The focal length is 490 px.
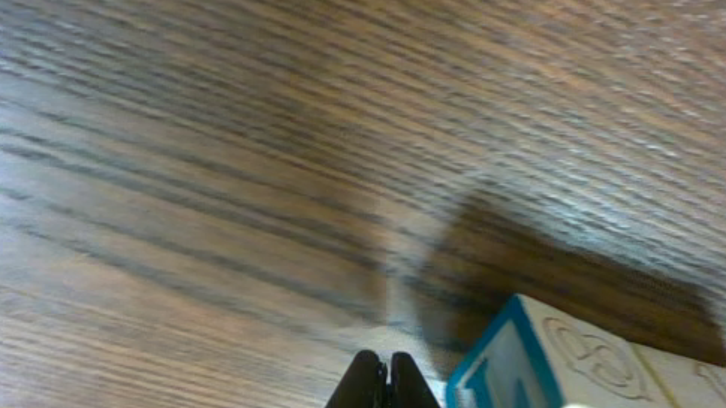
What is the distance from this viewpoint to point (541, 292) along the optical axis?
0.332 ft

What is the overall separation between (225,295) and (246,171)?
0.093 ft

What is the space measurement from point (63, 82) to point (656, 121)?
0.103 meters

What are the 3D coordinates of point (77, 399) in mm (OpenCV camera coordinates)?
(-65, 45, 113)

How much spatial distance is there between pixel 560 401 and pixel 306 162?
0.192ft

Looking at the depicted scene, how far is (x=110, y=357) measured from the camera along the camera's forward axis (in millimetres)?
108

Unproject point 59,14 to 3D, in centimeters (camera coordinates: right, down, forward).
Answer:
(-4.8, -3.0, 7.8)

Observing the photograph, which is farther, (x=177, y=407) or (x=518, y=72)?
(x=177, y=407)

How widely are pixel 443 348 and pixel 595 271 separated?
0.036m

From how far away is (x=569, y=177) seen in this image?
0.296ft

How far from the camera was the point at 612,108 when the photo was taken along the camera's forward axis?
3.32 inches

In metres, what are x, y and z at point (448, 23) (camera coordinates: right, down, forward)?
(0.014, -0.029, 0.078)

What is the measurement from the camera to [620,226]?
0.311 feet

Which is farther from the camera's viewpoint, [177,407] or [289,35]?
[177,407]

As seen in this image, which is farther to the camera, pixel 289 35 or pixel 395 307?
pixel 395 307

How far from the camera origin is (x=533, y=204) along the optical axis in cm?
9.2

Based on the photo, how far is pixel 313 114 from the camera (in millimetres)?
85

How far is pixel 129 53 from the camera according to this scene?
0.263ft

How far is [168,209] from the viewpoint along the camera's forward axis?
0.093 meters

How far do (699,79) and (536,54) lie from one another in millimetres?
30
